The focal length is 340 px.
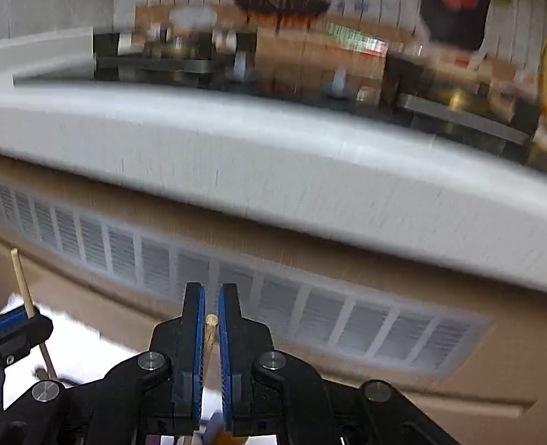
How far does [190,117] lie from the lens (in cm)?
20.1

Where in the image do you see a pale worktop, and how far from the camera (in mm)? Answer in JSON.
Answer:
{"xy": [269, 159], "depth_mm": 194}

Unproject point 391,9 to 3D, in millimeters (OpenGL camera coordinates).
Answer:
(271, 436, -593)

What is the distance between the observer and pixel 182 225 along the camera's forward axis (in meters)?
0.27

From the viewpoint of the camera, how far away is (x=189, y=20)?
2.298 feet

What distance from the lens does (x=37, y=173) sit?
0.29 metres

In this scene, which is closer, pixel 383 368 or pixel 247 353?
pixel 247 353

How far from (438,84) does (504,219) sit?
292 mm

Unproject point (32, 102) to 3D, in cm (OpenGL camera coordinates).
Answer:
(-19.6, 9.9, -21.9)

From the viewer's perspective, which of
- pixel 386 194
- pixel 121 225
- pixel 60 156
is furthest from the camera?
pixel 121 225

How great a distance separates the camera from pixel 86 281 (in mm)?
349

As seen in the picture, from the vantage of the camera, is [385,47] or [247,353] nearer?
[247,353]

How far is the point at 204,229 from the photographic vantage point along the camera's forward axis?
0.862ft

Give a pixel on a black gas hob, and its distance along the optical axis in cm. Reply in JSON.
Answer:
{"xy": [169, 62], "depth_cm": 40.7}

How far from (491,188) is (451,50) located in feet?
2.00

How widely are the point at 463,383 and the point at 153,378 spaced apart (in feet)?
1.06

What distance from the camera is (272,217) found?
0.21 m

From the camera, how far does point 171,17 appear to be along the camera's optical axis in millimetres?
704

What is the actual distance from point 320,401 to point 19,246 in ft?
1.47
